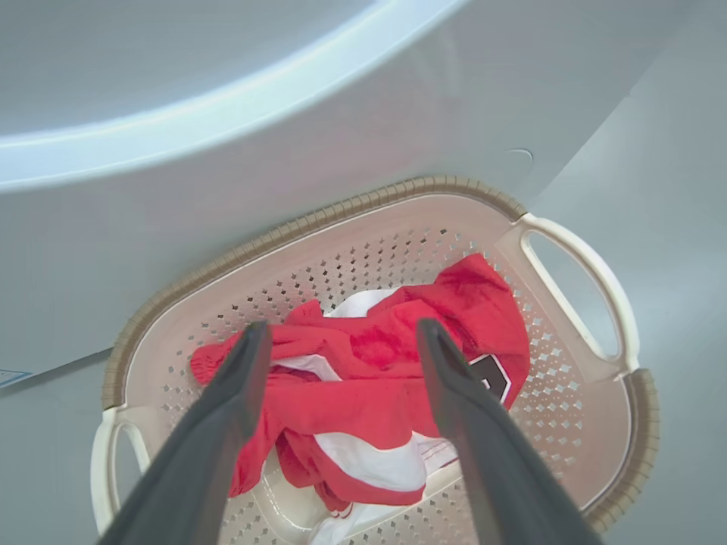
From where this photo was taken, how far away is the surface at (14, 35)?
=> 8.7 cm
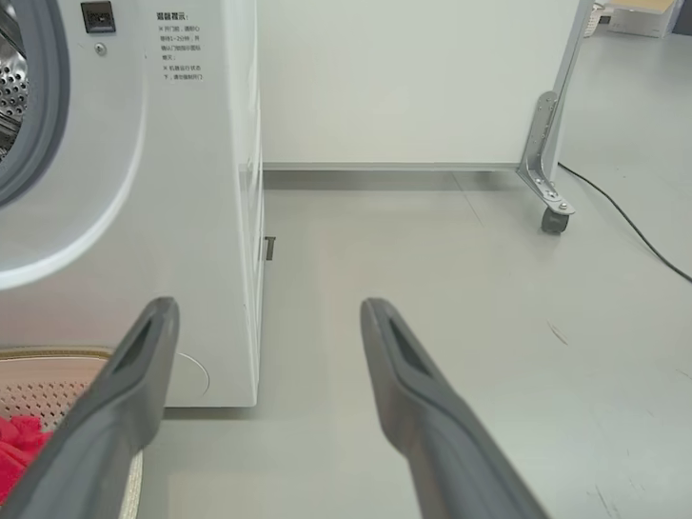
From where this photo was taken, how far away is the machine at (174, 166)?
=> 33.2 cm
